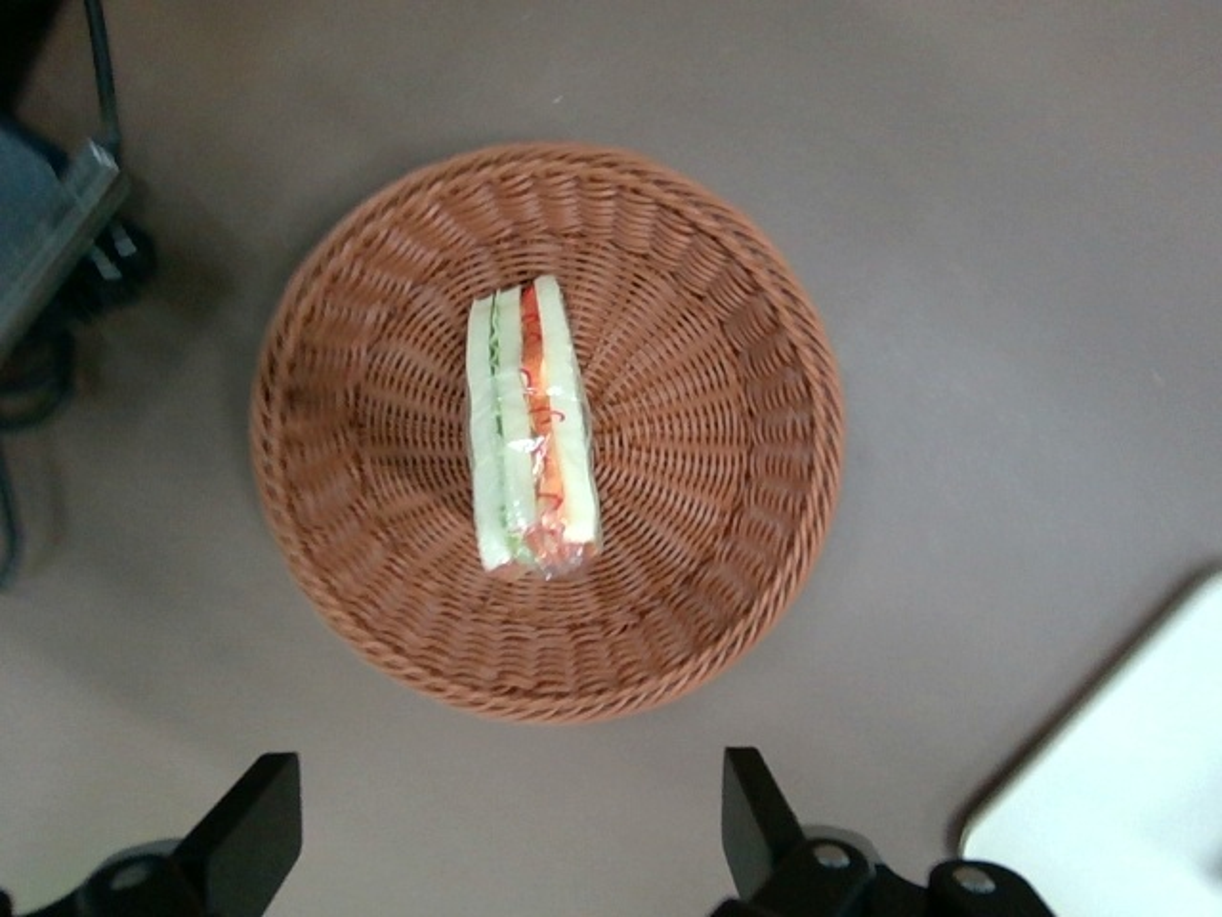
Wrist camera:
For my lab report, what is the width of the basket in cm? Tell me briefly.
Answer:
roughly 28.9 centimetres
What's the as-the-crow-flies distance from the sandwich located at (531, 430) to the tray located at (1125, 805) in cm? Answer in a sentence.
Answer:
The distance is about 46.5 centimetres.
